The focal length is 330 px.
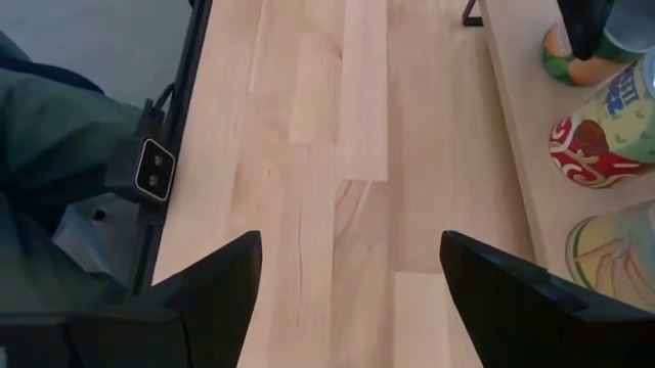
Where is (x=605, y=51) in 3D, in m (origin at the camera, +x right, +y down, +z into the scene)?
(0.194, -0.093, 0.228)

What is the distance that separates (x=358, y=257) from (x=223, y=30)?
28.1 cm

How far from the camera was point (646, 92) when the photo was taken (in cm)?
17.6

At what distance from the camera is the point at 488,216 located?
28.4 centimetres

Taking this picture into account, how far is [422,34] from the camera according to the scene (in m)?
0.351

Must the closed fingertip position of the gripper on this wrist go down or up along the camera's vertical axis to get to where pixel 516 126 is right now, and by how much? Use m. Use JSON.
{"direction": "up", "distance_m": 0.066}

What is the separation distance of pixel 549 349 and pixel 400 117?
0.902 feet

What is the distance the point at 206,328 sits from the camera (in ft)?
0.218

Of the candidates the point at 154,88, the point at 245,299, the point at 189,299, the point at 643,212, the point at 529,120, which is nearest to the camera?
the point at 189,299

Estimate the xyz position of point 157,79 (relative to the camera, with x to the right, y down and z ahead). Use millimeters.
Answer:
(-667, -423, 1309)

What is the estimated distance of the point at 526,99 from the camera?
27.0 centimetres

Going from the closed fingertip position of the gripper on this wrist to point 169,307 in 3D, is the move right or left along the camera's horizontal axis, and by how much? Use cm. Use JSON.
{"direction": "left", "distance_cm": 3.9}

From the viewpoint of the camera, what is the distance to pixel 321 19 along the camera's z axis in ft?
1.184

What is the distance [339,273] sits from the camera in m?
0.273

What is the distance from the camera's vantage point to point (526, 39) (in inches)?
11.41

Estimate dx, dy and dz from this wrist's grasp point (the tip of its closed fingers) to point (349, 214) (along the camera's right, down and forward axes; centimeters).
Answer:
(1.0, 0.6, 17.9)

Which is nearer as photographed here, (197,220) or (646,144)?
(646,144)

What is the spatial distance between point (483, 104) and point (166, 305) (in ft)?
1.094

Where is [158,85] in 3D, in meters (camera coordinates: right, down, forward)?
(-0.658, -0.395, 1.299)

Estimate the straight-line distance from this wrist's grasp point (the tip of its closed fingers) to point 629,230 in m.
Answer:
0.173

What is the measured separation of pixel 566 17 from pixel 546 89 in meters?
0.061

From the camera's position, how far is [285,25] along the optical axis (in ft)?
1.182

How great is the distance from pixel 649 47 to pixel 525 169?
0.105 meters

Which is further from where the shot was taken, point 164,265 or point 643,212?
point 164,265

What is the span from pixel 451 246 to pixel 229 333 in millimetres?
66

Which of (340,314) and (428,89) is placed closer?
(340,314)

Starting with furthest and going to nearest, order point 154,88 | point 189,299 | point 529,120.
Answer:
point 154,88
point 529,120
point 189,299
